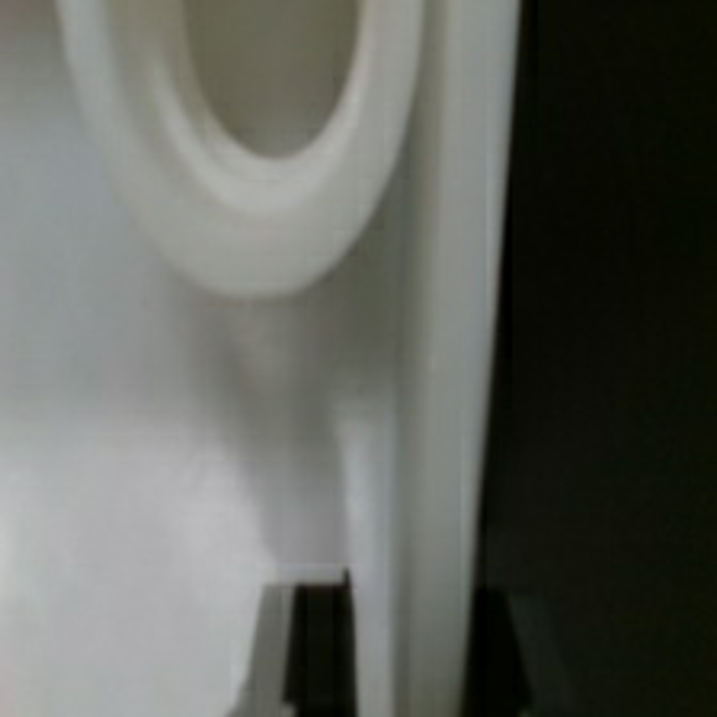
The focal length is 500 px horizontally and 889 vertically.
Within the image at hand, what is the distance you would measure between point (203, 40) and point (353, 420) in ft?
0.163

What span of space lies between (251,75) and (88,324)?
0.137 ft

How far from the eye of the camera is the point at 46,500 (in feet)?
0.339

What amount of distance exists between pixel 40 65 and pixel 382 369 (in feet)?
0.230

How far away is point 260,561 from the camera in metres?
0.108

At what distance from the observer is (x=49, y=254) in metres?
0.096

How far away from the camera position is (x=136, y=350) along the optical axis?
0.099 meters

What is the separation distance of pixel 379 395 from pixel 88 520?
0.062 meters

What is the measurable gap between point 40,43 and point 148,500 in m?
0.052

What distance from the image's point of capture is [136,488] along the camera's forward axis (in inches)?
4.09

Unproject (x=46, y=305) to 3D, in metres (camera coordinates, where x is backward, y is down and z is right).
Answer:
(-0.097, -0.005, -0.061)

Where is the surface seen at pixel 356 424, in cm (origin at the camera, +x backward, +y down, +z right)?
(-10.4, 0.8, -0.1)

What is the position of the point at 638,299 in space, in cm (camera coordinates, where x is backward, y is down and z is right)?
(-10.7, -0.6, 5.8)

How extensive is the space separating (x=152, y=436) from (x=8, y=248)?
0.033m

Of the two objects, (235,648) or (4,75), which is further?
(235,648)

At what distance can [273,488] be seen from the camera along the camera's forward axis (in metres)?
0.106

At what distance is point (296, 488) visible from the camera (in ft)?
0.347

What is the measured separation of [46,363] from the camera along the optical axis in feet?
0.324

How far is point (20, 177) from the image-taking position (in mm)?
93

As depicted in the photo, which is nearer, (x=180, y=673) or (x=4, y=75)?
(x=4, y=75)
